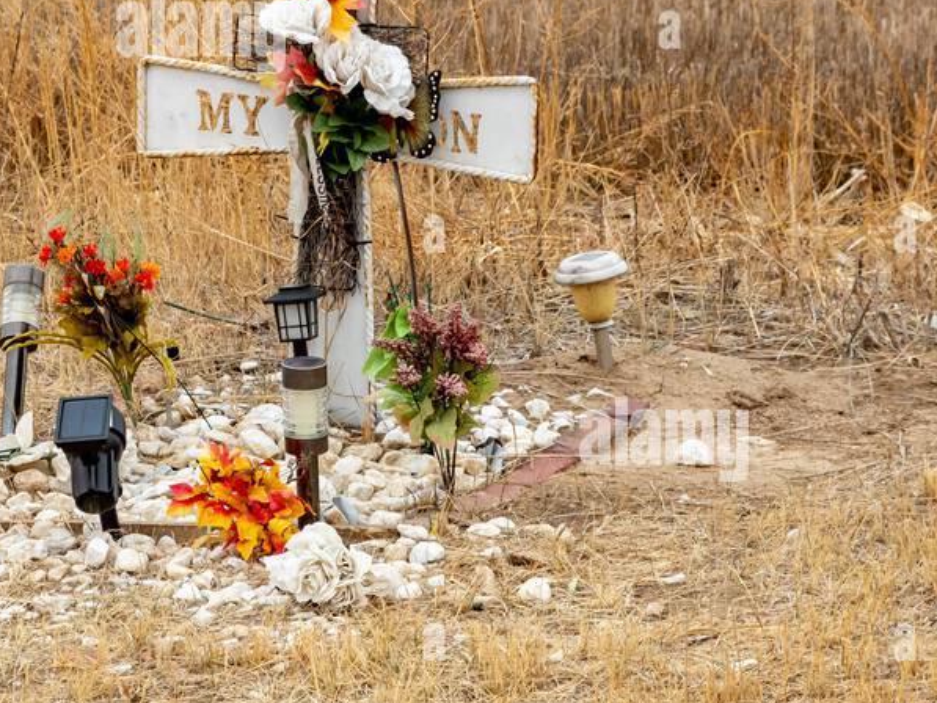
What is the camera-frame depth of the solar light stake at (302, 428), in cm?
437.5
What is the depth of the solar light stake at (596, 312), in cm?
519.5
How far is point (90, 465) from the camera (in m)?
4.309
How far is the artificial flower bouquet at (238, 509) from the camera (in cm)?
434.0
